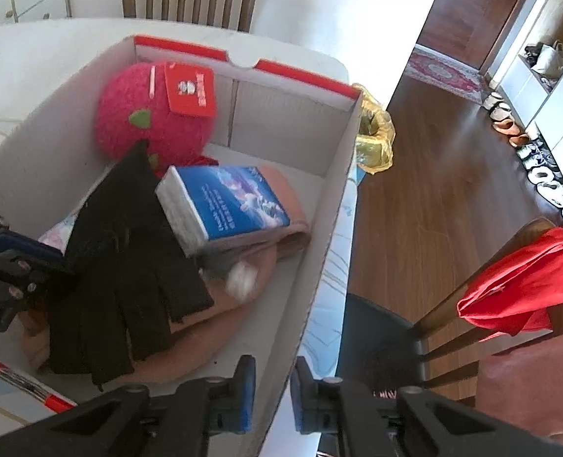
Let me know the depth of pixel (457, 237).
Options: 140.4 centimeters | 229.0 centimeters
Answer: 140.4 centimeters
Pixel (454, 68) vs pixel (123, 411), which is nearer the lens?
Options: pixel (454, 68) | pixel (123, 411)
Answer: pixel (123, 411)
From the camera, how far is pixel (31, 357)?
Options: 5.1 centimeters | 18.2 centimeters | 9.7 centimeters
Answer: 18.2 centimeters
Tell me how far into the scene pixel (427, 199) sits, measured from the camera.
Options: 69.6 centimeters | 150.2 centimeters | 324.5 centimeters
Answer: 150.2 centimeters
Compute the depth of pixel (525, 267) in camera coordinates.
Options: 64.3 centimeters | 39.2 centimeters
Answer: 39.2 centimeters
